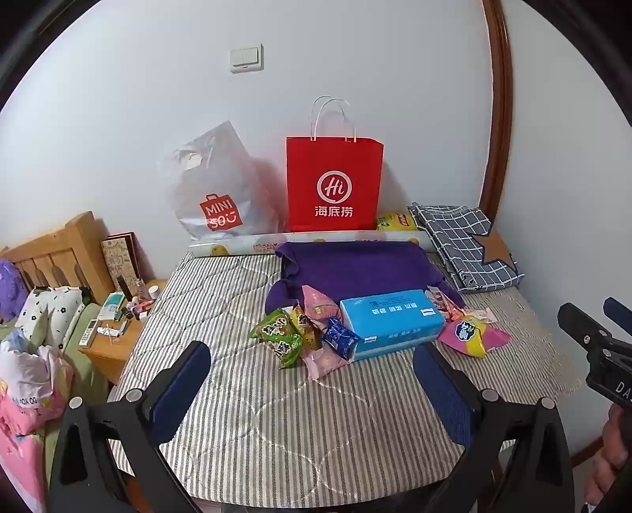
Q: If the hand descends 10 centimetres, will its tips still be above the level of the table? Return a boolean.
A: True
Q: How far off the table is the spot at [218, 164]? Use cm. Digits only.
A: 23.6
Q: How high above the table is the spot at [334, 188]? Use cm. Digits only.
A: 15.2
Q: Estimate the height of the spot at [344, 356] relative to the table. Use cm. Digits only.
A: 2.0
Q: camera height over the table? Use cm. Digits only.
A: 31.1
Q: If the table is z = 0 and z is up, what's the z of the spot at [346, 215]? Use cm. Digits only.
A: 8.1
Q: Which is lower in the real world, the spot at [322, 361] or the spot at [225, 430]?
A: spot at [225, 430]
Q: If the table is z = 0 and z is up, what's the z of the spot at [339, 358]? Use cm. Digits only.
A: 1.5
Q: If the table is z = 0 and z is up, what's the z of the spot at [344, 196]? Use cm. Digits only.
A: 13.4
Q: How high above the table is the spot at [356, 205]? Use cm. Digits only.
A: 10.9
